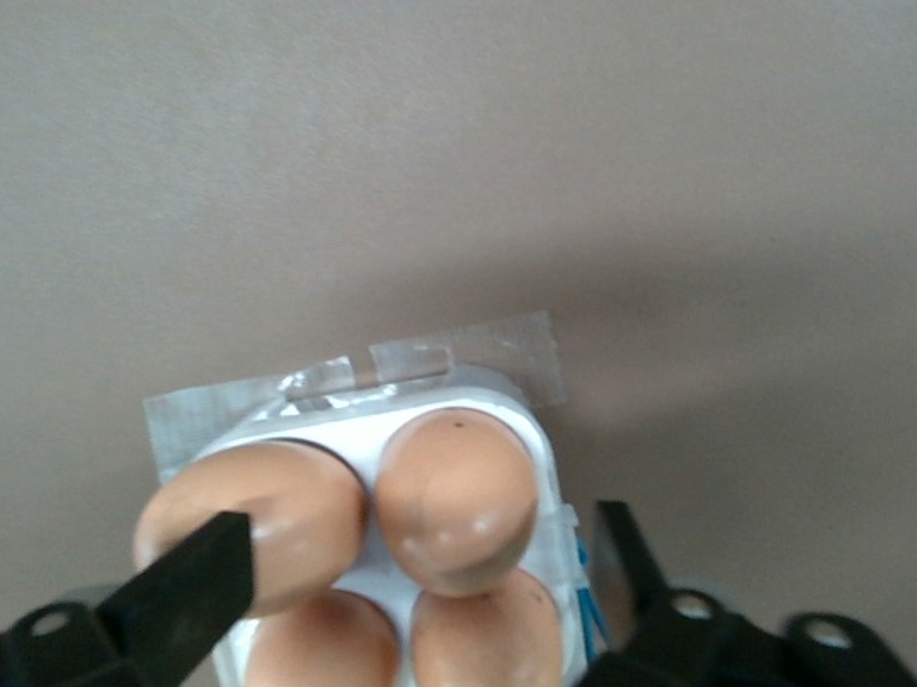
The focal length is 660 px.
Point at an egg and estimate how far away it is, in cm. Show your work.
Location: (303, 499)
Edges: (169, 481), (353, 562)
Size in pixels = sqrt((353 - 169)**2 + (562 - 481)**2) = 201 px
Physical size ~ 4.9 cm
Distance = focal length * physical size / size in pixels = 660 * 4.9 / 201 = 16.1 cm
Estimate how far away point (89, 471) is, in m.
0.214
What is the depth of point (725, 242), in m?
0.206
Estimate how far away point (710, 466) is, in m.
0.213
